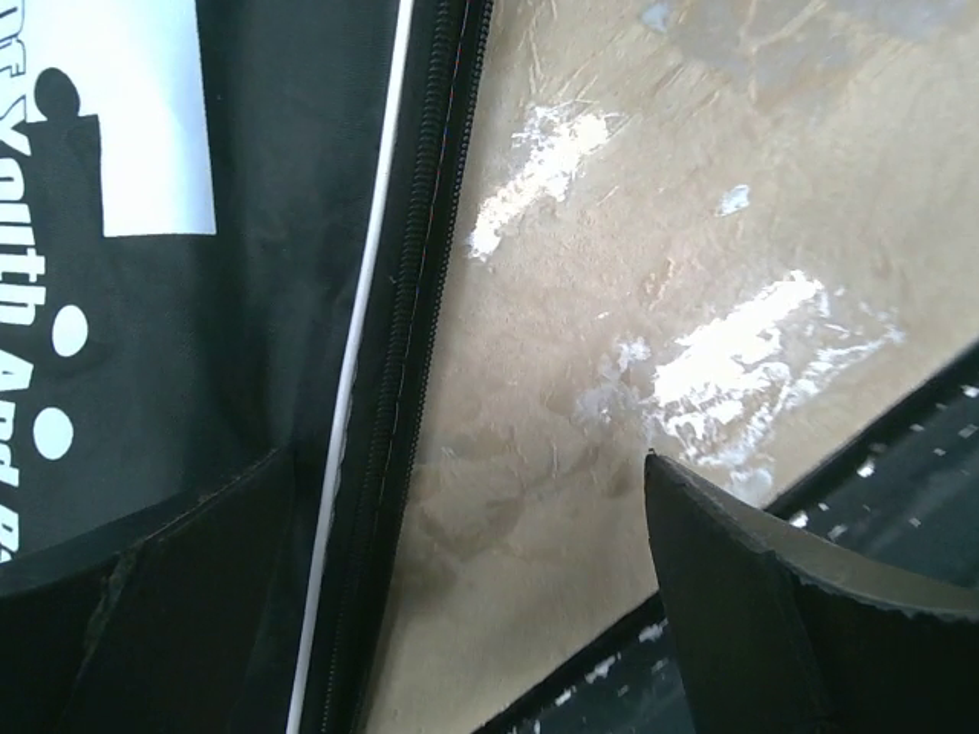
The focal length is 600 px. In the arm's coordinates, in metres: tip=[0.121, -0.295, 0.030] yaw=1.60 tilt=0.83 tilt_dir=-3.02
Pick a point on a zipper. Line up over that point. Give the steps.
Zipper: at (453, 77)
Spot straight below the gripper: (475, 457)
Offset right in the image ≈ -0.005 m
Offset up in the image ≈ 0.100 m
Image right, in the arm's axes = (cos(yaw), sin(yaw)) = (cos(1.60), sin(1.60)) = (-0.029, 1.000)
Image up, in the arm's axes = (-sin(yaw), cos(yaw)) = (-1.000, -0.029)
Move = offset right * image right + offset up * image up = -0.005 * (-0.029, 1.000) + 0.100 * (-1.000, -0.029) = (-0.100, -0.008) m
Target = tip + move = (0.121, -0.295) + (-0.100, -0.008) = (0.021, -0.303) m
Length of the move = sqrt((-0.100)^2 + (-0.008)^2) = 0.100 m
Already lined up (within 0.02 m)? 0.100 >= 0.02, so no
